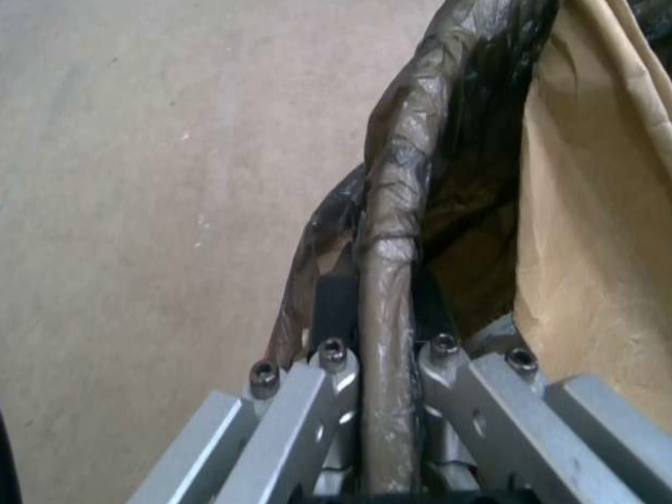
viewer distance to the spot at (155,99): 32.1 inches.
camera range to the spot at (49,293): 23.3 inches.
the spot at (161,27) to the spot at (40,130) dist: 14.2 inches.
